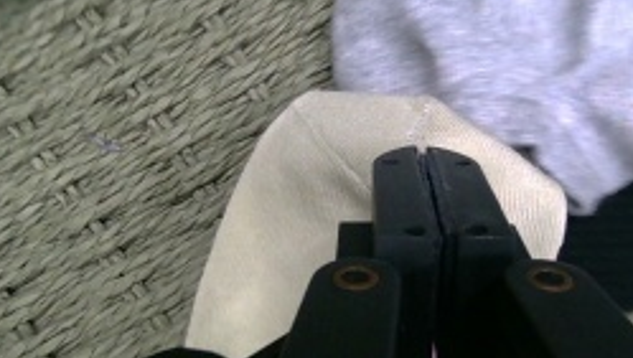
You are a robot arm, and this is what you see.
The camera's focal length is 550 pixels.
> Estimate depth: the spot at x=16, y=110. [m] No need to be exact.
0.15 m
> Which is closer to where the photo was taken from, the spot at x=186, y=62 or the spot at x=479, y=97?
The spot at x=479, y=97
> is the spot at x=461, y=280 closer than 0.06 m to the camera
No
